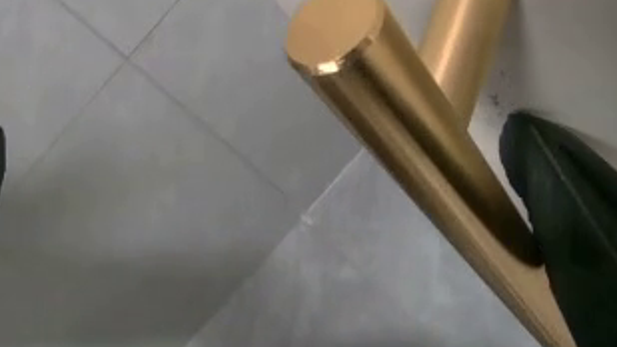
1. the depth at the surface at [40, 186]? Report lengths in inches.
Around 25.6 inches
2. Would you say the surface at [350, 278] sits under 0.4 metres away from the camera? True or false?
False
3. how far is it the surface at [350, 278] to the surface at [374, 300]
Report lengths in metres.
Around 0.047 metres
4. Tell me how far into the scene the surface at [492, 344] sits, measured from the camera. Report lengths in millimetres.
Around 750 millimetres
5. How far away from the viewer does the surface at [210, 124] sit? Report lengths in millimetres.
Around 726 millimetres
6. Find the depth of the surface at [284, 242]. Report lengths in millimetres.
Around 914 millimetres
